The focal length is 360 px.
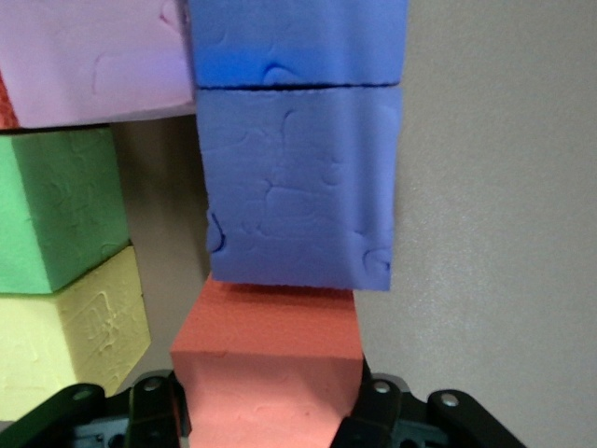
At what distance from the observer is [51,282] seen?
0.135 meters

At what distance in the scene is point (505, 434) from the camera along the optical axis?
9.2cm

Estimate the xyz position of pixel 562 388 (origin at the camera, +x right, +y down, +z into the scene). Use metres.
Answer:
(0.134, 0.083, 0.184)

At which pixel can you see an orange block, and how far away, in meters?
(270, 345), 0.107 meters

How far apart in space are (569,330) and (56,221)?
232 millimetres

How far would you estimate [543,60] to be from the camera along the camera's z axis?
0.453 ft

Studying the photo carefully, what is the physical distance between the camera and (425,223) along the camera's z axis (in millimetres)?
165

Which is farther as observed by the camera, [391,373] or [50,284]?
[391,373]

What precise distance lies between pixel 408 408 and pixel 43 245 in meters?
0.138

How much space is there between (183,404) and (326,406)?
4.6cm

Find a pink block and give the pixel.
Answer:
(93, 55)

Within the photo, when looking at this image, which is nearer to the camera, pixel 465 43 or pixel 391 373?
pixel 465 43

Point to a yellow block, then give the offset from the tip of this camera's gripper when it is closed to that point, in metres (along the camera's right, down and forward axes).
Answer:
[66,336], offset (-0.083, -0.019, -0.022)

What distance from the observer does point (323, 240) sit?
11.3cm

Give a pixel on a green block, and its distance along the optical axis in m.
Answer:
(56, 204), 0.137 m

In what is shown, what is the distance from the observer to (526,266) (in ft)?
0.543

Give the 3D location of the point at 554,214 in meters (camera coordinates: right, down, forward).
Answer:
(0.110, -0.006, 0.156)

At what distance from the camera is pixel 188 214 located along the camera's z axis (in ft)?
0.592

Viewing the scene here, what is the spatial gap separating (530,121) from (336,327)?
0.115 meters

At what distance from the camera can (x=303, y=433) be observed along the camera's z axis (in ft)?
0.385

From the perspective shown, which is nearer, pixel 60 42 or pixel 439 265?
pixel 60 42
